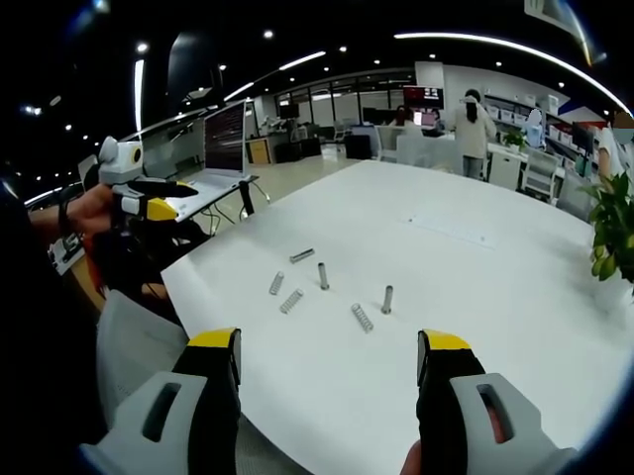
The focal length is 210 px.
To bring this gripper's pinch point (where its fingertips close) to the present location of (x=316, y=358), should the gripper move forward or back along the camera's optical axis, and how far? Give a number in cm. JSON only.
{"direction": "forward", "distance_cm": 14.6}

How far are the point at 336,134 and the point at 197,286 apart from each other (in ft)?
17.76

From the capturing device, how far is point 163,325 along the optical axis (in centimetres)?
29.0

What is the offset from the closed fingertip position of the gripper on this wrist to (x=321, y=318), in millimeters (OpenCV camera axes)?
(-10, 65, 208)

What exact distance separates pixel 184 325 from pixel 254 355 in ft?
0.59

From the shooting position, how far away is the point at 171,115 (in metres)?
3.88

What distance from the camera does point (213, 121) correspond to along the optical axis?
60.7cm

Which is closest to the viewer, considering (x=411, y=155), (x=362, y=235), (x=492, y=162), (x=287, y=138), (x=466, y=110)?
(x=362, y=235)

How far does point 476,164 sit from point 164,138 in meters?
6.91

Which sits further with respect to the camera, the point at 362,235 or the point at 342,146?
the point at 342,146

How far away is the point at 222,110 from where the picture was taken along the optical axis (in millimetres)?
550

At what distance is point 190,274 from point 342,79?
260.86 inches

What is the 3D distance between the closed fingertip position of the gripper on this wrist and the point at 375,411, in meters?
0.18

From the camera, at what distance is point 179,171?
4580mm

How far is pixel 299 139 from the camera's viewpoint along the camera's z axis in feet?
15.83

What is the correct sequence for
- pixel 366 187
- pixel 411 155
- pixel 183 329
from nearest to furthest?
pixel 183 329, pixel 366 187, pixel 411 155

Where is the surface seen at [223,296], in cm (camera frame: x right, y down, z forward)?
(-21.3, 11.4, 39.3)

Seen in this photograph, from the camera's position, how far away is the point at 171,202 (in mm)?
555

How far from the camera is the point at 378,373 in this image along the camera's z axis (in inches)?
9.43

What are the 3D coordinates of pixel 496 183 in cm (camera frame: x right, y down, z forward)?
(221.3, -75.5, 196.0)

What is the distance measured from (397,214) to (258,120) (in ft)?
21.48

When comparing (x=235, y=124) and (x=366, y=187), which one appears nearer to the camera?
(x=235, y=124)

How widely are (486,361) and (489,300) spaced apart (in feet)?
0.43

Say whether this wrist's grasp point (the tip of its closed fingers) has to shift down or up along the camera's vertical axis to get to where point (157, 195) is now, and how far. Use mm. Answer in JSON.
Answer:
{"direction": "up", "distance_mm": 143}

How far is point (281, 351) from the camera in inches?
11.22

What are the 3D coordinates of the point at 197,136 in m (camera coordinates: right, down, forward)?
(-3.685, -3.064, 4.677)

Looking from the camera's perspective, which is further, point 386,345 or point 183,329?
point 183,329
